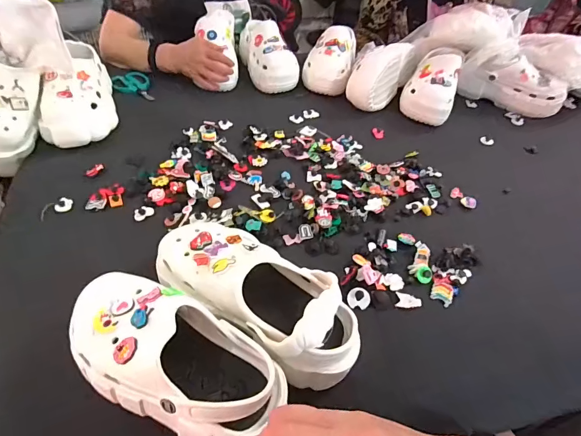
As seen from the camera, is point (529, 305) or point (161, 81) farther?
point (529, 305)

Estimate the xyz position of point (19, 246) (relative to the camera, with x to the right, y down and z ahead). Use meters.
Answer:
(-0.371, 0.039, 0.502)

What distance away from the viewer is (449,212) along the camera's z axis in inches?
24.68

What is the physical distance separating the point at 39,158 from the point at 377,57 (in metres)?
0.69

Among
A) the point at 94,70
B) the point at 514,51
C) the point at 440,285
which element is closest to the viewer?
the point at 440,285

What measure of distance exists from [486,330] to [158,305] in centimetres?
105.6

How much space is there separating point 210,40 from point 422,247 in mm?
645

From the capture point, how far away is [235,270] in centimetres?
39.3

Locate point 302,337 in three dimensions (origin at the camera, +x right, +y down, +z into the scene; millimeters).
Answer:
(11, 116, 355)

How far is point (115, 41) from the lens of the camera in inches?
34.08

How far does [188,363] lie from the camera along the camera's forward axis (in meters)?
0.36

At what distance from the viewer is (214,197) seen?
1.974 ft

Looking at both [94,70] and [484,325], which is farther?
[484,325]

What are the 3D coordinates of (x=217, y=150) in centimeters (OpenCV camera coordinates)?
(-13.3, -12.3, 66.6)

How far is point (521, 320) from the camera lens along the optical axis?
1.02 metres

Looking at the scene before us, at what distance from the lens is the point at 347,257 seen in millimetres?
534

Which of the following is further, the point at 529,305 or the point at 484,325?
the point at 484,325

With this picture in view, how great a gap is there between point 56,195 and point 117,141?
165 millimetres

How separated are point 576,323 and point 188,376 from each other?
3.233 feet

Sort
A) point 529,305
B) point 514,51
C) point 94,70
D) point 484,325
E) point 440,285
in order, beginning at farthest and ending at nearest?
point 484,325
point 529,305
point 514,51
point 94,70
point 440,285

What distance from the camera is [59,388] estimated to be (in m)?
0.38

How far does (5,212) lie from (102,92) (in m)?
0.28

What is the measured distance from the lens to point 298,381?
1.313 feet
